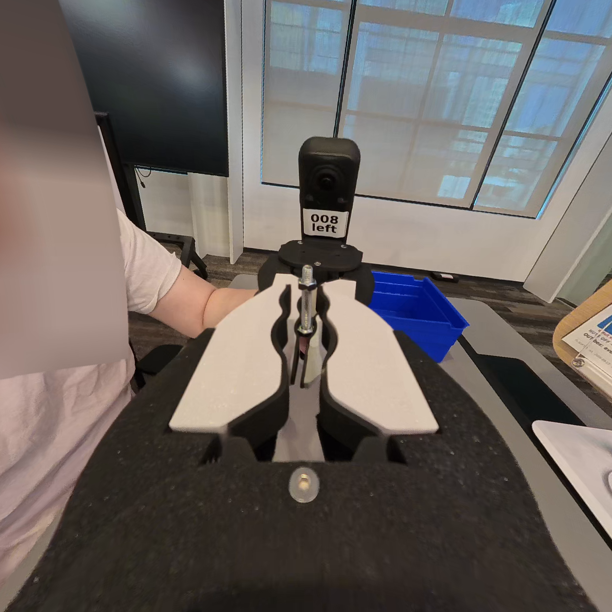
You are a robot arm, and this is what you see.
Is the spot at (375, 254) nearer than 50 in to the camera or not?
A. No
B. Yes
A. No
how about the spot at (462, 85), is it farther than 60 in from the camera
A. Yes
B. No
A. Yes
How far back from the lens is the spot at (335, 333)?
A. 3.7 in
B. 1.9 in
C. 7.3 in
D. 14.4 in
A. 3.7 in
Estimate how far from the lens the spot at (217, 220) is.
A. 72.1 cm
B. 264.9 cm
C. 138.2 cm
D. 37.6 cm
B. 264.9 cm
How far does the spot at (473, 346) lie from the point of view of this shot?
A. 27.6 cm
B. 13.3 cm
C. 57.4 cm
C. 57.4 cm
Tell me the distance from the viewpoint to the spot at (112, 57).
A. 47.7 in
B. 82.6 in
A. 47.7 in
